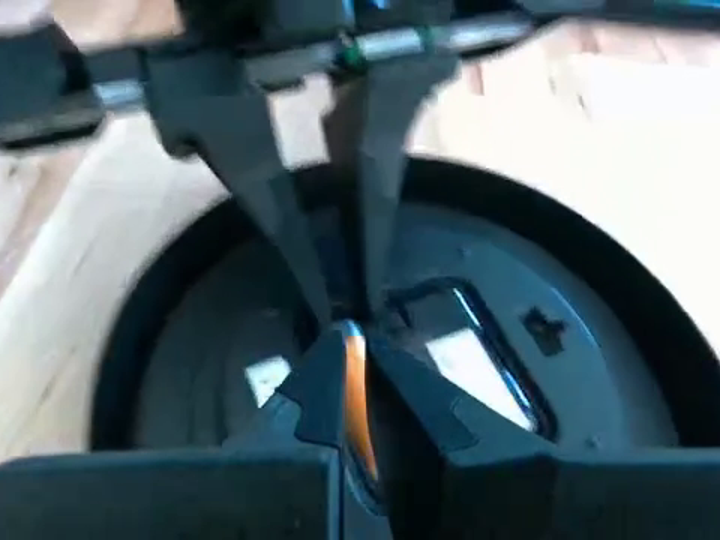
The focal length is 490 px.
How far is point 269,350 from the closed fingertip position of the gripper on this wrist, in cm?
5.6

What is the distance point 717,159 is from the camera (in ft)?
0.969

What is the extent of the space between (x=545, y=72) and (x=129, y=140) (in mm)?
264

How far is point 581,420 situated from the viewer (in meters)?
0.155

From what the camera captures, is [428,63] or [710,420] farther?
[710,420]

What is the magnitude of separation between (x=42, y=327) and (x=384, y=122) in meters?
0.158

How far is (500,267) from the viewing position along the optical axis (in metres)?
0.186

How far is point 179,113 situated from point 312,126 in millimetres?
165

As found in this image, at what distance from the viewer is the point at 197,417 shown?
0.148 metres

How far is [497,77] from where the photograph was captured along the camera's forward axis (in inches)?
12.68

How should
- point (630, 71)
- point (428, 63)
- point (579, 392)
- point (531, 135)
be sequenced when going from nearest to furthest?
point (428, 63) < point (579, 392) < point (531, 135) < point (630, 71)

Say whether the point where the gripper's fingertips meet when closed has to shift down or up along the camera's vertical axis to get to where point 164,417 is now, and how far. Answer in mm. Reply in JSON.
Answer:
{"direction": "down", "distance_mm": 28}

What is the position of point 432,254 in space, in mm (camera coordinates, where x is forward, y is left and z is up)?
(187, -27, 6)

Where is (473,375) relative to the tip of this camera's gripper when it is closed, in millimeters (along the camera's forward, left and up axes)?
(48, -35, -14)

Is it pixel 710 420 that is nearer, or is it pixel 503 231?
pixel 710 420

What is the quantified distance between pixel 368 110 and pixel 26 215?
0.181 meters

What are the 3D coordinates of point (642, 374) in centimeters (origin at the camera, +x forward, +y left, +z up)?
(17.5, -9.6, -3.6)

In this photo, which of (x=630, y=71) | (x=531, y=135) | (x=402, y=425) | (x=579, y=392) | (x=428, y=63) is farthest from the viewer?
(x=630, y=71)

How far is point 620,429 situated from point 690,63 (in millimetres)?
310

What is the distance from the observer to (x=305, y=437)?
61 millimetres

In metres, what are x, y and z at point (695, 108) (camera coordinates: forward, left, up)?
(0.322, -0.208, 0.101)

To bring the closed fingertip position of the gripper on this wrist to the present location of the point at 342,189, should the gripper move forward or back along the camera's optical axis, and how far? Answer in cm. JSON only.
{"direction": "forward", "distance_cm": 4.5}

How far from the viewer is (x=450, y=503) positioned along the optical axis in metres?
0.054

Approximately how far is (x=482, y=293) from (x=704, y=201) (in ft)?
0.573

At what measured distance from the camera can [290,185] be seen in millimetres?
137

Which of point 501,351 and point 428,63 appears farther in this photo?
point 501,351

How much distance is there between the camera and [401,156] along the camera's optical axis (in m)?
0.147
